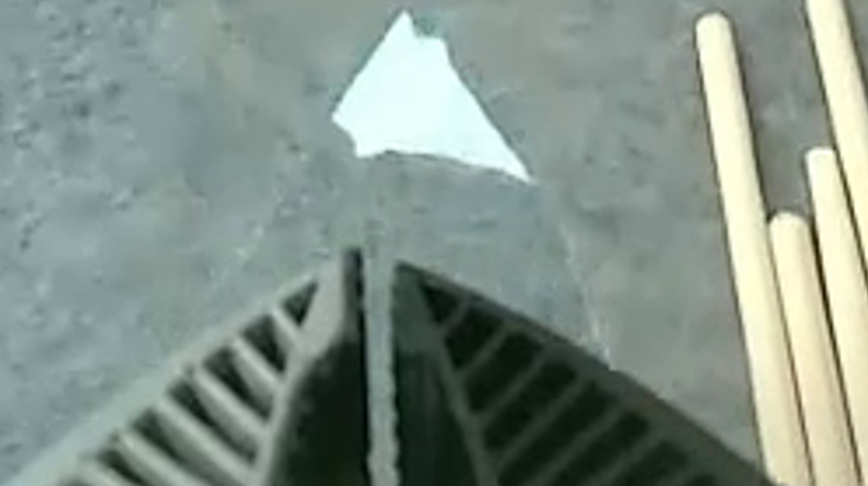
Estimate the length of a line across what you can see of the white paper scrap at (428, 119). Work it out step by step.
Actual size ≈ 1.9 cm
Edge pixels: (371, 156), (471, 92)
Size in pixels = √((471 - 371)² + (156 - 92)²) = 119 px
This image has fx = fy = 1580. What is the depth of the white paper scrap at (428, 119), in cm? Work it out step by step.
Distance = focal length × actual size / size in pixels = 1580 × 1.9 / 119 = 25.2 cm
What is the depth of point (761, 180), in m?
0.233
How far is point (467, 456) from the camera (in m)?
0.109
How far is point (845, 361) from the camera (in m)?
0.212
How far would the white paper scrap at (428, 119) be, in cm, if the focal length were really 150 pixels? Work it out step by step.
Distance = focal length × actual size / size in pixels = 150 × 1.9 / 119 = 2.4 cm
